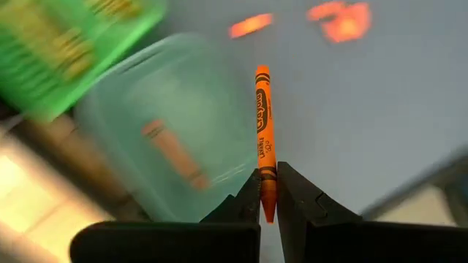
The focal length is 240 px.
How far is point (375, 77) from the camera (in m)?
0.24
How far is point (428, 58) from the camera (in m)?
0.24
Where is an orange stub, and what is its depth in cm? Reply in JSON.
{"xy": [259, 21], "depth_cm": 21.2}
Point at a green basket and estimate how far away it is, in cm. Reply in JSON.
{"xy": [67, 37], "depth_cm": 19.4}
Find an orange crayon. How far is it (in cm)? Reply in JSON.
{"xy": [265, 138], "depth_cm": 10.6}
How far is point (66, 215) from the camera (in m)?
0.27
